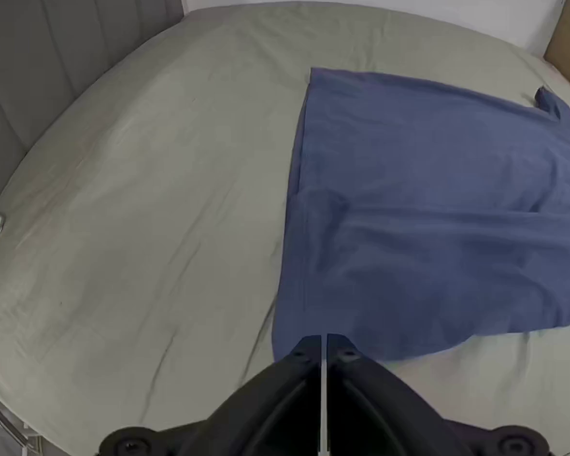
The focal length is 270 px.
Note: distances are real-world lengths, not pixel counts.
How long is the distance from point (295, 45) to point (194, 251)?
448 millimetres

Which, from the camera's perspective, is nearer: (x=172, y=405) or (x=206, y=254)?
(x=172, y=405)

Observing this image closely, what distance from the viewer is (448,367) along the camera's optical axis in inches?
5.89

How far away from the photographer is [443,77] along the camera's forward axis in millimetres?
383

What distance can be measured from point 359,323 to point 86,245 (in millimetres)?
251

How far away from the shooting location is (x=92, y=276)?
0.674ft

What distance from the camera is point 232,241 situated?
217 millimetres

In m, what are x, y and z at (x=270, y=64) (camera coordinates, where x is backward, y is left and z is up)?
(-0.400, 0.031, 0.265)

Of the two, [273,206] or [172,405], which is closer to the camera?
[172,405]

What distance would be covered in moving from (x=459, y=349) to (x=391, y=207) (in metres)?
0.130

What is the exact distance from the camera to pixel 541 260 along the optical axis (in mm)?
176

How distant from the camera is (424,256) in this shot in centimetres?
19.5

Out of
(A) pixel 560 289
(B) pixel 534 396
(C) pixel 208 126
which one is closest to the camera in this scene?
(B) pixel 534 396

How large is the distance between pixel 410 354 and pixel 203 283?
0.507 feet

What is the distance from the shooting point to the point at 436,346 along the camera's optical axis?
15.8cm

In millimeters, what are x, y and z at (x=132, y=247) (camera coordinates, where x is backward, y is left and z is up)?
(-219, 134, -17)

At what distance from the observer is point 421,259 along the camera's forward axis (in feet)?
0.637

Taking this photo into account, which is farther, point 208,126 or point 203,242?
point 208,126

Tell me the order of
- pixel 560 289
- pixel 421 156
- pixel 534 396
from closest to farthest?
pixel 534 396 → pixel 560 289 → pixel 421 156

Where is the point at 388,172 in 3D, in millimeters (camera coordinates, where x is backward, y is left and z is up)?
(-250, -100, 54)

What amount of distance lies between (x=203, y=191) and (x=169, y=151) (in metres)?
0.083

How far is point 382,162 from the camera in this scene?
0.850ft

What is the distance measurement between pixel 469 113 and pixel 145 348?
18.58 inches
